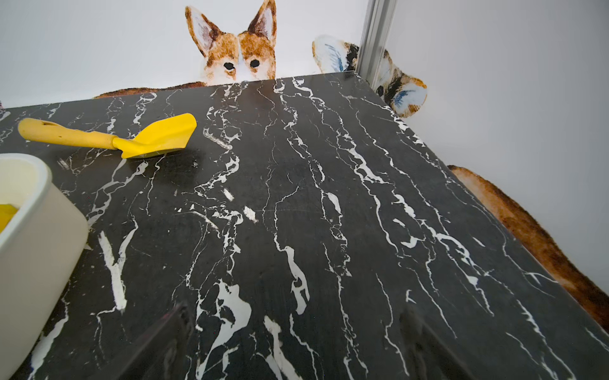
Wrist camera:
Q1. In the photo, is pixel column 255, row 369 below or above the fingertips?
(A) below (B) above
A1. (A) below

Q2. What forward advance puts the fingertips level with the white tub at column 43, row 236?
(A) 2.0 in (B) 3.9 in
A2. (A) 2.0 in

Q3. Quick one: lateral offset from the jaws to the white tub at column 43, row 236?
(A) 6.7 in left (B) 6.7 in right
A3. (A) 6.7 in left

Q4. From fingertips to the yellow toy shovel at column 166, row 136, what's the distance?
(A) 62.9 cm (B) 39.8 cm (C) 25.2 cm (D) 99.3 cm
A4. (C) 25.2 cm

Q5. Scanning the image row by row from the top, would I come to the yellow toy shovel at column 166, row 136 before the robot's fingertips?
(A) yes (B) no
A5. (A) yes

